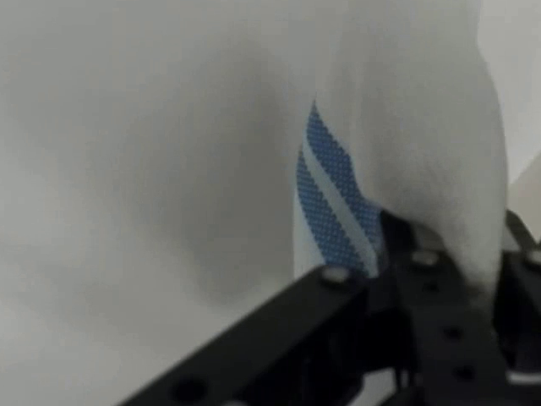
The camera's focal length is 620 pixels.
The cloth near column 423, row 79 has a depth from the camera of 0.14 m.
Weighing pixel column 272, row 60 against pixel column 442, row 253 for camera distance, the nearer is pixel column 442, row 253.
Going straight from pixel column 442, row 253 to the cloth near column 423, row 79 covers 0.04 m.
